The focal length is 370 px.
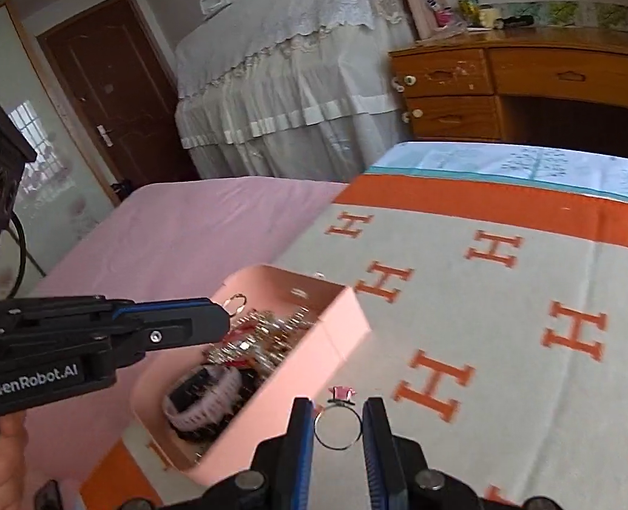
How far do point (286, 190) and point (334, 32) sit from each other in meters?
0.734

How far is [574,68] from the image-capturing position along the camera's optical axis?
28.83 inches

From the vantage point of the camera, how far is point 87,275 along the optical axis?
3.903 ft

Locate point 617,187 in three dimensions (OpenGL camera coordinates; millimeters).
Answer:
(333, 92, -308)

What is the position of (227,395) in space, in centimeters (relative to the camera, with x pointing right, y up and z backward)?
(-6.8, -10.6, -26.5)

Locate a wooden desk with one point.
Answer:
(578, 82)

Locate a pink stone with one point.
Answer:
(340, 421)

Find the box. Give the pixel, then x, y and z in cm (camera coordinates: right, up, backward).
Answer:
(329, 331), at (1.1, -5.4, -25.9)

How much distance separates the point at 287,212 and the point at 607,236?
2.125ft

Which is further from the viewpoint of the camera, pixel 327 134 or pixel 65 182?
pixel 65 182

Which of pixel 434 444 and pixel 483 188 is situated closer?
pixel 434 444

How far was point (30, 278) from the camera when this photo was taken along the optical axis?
1.975 m

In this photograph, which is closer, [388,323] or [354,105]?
[388,323]

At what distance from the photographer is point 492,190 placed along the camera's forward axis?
0.382 meters

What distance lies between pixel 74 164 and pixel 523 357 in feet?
8.880

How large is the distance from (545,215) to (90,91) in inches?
132.57

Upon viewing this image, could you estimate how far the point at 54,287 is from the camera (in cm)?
132.4

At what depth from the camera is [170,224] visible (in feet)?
3.670

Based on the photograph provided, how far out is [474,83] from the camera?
99.4 centimetres

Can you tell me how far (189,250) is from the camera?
2.939ft
